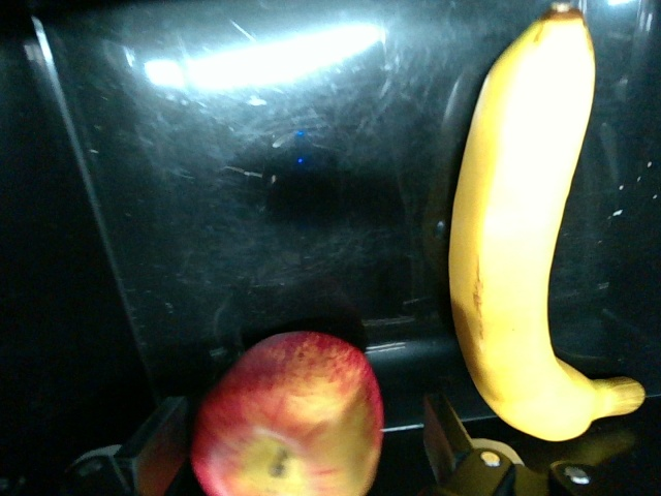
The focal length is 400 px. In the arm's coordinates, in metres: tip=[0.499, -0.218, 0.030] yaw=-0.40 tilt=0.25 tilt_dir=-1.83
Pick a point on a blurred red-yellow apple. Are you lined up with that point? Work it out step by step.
Blurred red-yellow apple: at (290, 412)
Spot straight below the gripper: (308, 403)
Gap right in the image: about -0.004 m
Gap up in the image: about 0.016 m, ignoring height (the point only appears below the landing spot because of the viewpoint)
Image right, in the arm's axes = (cos(yaw), sin(yaw)) = (cos(-0.40), sin(-0.40)) = (0.921, -0.389)
Image up, in the arm's axes = (-sin(yaw), cos(yaw)) = (0.389, 0.921)
Move = gap right * image right + gap up * image up = -0.004 * (0.921, -0.389) + 0.016 * (0.389, 0.921) = (0.003, 0.016) m
Goal = tip + move = (0.499, -0.218) + (0.003, 0.016) = (0.502, -0.202) m
Distance to move = sqrt(0.003^2 + 0.016^2) = 0.016 m
Lined up (within 0.02 m)? 0.016 < 0.02, so yes
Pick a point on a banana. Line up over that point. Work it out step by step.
Banana: at (517, 239)
Spot straight below the gripper: (308, 403)
Gap right in the image: about 0.083 m
Gap up in the image: about 0.066 m
Image right, in the arm's axes = (cos(yaw), sin(yaw)) = (cos(-0.40), sin(-0.40)) = (0.921, -0.389)
Image up, in the arm's axes = (-sin(yaw), cos(yaw)) = (0.389, 0.921)
Move = gap right * image right + gap up * image up = 0.083 * (0.921, -0.389) + 0.066 * (0.389, 0.921) = (0.102, 0.028) m
Goal = tip + move = (0.499, -0.218) + (0.102, 0.028) = (0.601, -0.190) m
Distance to move = sqrt(0.102^2 + 0.028^2) = 0.106 m
Lined up to begin with (within 0.02 m)? 0.106 >= 0.02, so no
